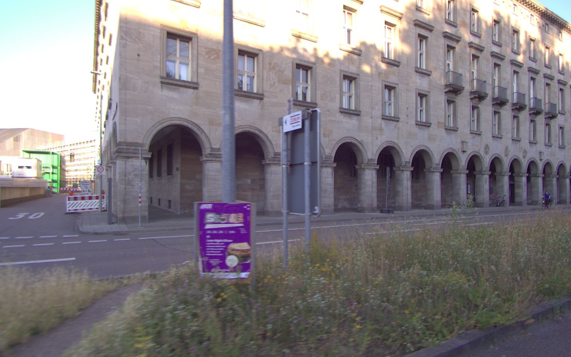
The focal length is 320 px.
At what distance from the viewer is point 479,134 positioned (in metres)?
29.2

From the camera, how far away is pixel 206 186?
1571cm

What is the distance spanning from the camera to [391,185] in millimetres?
28071

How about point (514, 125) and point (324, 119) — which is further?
point (514, 125)

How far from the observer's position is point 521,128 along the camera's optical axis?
1316 inches

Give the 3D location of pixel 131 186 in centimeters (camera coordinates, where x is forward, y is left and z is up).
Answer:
(1390, 676, -34)

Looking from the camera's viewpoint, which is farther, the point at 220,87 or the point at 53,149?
the point at 53,149

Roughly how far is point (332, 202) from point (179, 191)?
37.7 feet

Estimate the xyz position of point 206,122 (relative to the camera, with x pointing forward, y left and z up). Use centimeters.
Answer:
(1577, 392, 264)

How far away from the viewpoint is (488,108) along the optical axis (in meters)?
30.0

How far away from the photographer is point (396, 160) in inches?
936

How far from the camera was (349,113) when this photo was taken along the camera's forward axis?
68.5 feet

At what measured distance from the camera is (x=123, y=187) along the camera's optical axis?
1373 cm

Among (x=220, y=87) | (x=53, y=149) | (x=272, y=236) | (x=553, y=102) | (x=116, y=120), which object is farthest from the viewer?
(x=53, y=149)

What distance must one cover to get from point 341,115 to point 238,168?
7.32 meters

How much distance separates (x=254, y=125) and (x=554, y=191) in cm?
4109

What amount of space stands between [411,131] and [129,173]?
19.5m

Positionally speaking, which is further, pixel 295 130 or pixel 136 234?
pixel 136 234

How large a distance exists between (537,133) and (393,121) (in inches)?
917

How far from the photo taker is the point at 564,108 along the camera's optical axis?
39.4 metres

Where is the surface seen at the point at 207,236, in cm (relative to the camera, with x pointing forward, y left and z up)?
(1013, 248, -179)

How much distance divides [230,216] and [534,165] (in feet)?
137

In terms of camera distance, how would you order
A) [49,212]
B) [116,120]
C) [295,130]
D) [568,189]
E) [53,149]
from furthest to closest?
[53,149] → [568,189] → [49,212] → [116,120] → [295,130]
